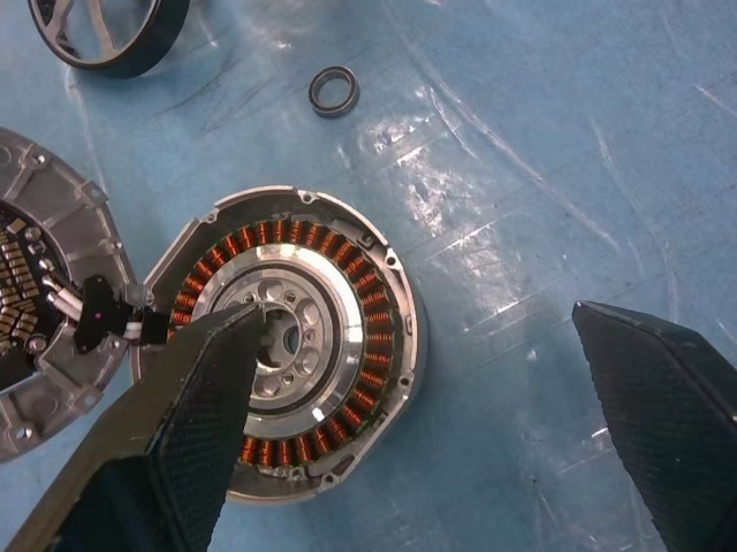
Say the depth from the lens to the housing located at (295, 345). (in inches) ~5.4 in
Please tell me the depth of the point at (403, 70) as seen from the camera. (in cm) ~17.0 cm
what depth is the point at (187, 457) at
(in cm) ~6.5 cm
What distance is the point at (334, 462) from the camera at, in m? ~0.125 m
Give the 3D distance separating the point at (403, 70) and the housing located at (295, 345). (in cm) ~10.9 cm
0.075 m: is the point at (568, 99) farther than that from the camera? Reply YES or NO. YES
